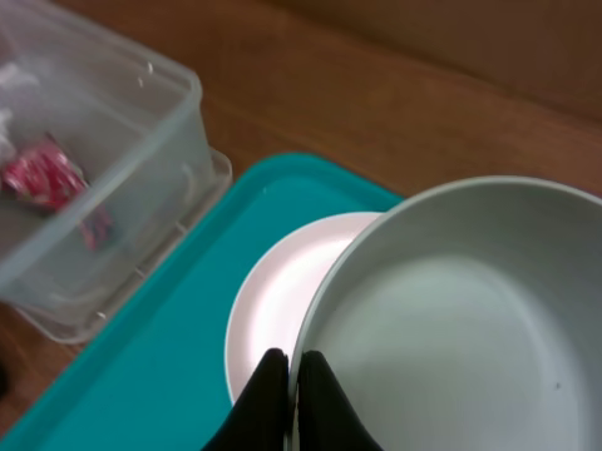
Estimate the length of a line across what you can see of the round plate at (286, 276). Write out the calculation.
Physical span ≈ 13.3 cm
Opposite edges: (227, 383), (330, 217)
Apparent span = √((330 - 227)² + (383 - 217)²) = 195 px
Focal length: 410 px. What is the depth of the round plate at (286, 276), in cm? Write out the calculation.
Distance = focal length · physical span / apparent span = 410 · 13.3 / 195 = 28.0 cm
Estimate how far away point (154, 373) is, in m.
0.272
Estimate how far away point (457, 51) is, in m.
0.396
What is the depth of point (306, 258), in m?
0.297
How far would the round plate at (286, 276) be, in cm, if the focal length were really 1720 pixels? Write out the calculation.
Distance = focal length · physical span / apparent span = 1720 · 13.3 / 195 = 117.3 cm
